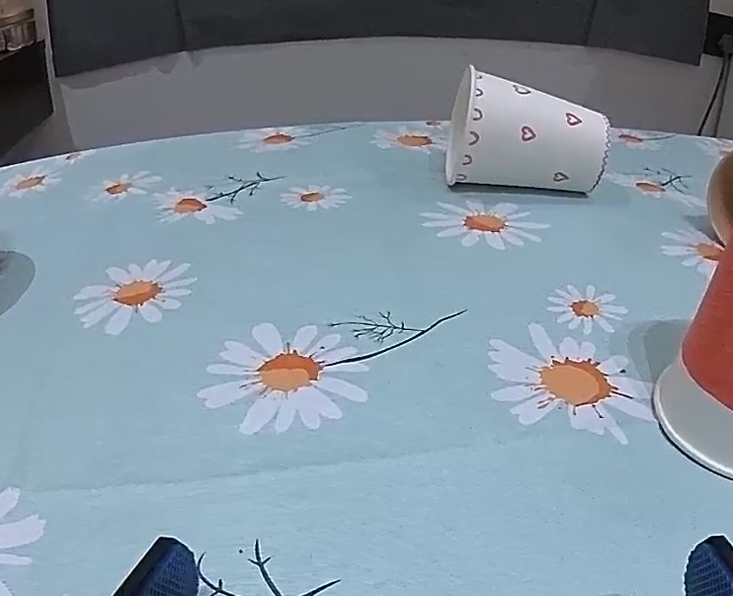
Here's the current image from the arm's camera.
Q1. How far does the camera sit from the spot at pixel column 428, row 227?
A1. Approximately 0.321 metres.

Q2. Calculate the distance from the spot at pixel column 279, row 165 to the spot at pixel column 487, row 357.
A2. Approximately 0.243 metres.

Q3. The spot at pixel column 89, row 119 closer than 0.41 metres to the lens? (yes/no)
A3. No.

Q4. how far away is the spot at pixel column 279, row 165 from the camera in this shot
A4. Approximately 0.411 metres.

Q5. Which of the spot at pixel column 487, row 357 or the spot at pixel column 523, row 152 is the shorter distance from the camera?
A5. The spot at pixel column 487, row 357.

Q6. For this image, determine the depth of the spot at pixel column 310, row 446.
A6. Approximately 0.188 metres.

